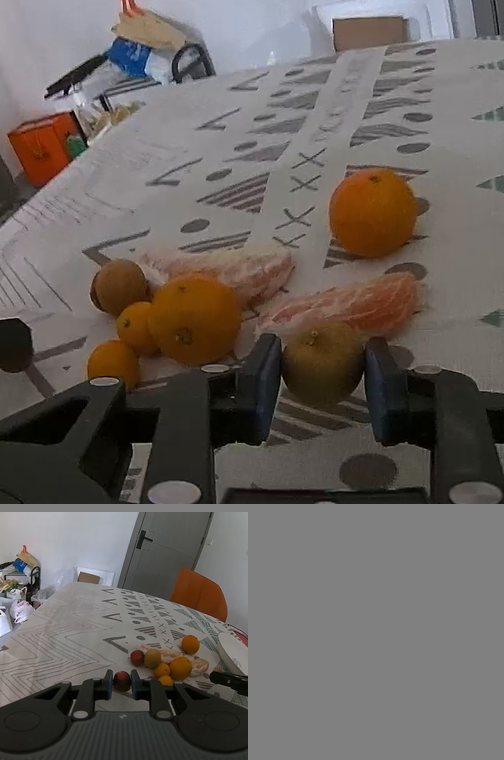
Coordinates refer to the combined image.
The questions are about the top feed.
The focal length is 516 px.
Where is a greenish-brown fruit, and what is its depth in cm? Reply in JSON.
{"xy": [323, 362], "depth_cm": 12.4}
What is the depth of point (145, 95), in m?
1.81
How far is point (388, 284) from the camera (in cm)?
20.1
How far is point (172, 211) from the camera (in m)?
0.32
